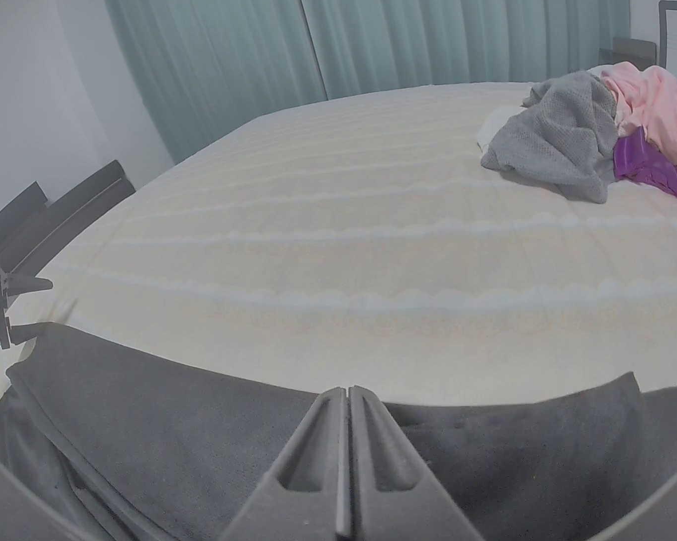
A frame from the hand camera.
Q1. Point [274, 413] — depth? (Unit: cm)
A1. 11 centimetres.

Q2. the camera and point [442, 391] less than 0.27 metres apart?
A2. Yes.

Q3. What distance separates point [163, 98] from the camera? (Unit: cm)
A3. 158 centimetres.

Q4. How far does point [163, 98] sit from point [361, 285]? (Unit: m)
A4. 2.44 metres.

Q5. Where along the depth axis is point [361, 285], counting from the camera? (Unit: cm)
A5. 18 centimetres.

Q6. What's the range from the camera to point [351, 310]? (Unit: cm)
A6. 17 centimetres.

